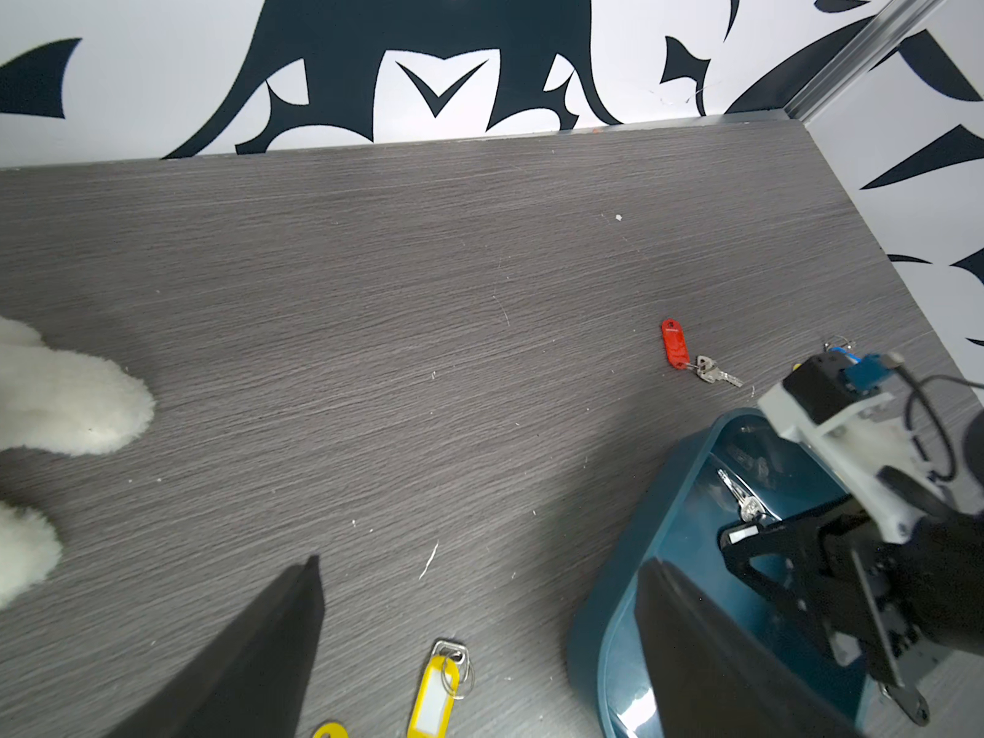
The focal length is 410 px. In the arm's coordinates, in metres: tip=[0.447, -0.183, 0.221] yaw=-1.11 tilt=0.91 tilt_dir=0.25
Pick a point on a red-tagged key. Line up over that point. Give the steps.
Red-tagged key: pixel (672, 331)
Where the gripper would land: (392, 566)
Error right in the picture ≈ 0.260 m
Error up in the picture ≈ 0.195 m
Picture right, in the arm's axes = (cos(yaw), sin(yaw)) = (cos(-1.11), sin(-1.11)) = (0.445, -0.896)
Picture up, in the arm's axes = (-sin(yaw), cos(yaw)) = (0.896, 0.445)
Move = error right × picture right + error up × picture up = 0.260 × (0.445, -0.896) + 0.195 × (0.896, 0.445) = (0.290, -0.146) m
Target = tip + move = (0.447, -0.183) + (0.290, -0.146) = (0.737, -0.329) m
Distance to move = √(0.290² + (-0.146)²) = 0.325 m
Already lined up (within 0.02 m)? 0.325 ≥ 0.02, so no
